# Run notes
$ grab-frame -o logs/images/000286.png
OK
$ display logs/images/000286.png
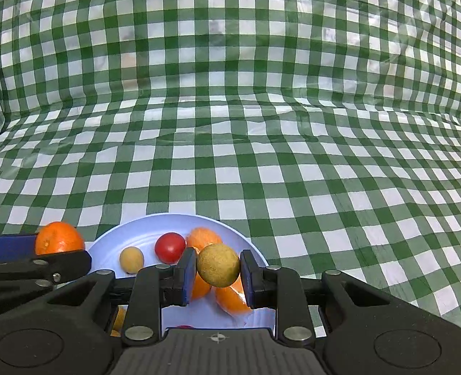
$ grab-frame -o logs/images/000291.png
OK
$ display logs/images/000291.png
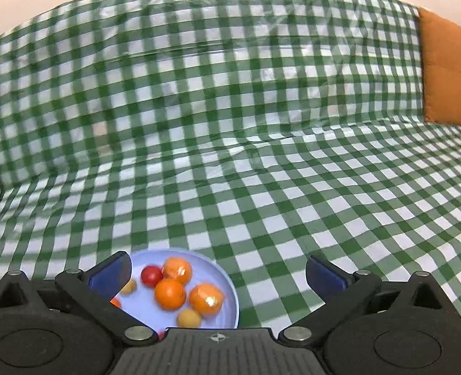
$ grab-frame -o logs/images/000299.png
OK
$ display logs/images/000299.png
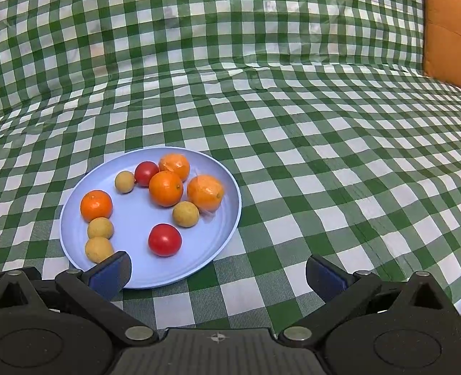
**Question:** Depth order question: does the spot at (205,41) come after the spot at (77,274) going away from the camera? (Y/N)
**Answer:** Y

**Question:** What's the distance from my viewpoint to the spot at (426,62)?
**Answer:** 68.8 cm

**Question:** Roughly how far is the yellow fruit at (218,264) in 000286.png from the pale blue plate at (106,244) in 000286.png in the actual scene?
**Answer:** 17.9 cm

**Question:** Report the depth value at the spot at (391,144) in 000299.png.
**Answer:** 39.8 cm

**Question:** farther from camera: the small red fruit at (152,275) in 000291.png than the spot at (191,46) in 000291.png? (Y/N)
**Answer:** N

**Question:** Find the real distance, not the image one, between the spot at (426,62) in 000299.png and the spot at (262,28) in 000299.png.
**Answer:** 62.7 cm

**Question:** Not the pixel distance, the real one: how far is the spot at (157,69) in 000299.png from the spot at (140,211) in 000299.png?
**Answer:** 43.3 cm

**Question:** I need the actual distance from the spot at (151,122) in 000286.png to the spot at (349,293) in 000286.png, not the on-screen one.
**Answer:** 45.1 cm

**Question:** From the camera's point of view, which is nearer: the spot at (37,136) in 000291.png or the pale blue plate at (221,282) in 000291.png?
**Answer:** the pale blue plate at (221,282) in 000291.png

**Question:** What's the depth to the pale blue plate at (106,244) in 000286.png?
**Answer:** 25.9 cm

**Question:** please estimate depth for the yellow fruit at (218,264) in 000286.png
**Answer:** 13.2 cm

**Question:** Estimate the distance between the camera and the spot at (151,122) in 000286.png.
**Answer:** 46.2 cm

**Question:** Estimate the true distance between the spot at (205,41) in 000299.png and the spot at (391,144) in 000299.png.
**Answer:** 46.9 cm

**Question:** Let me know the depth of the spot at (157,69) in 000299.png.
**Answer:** 58.6 cm

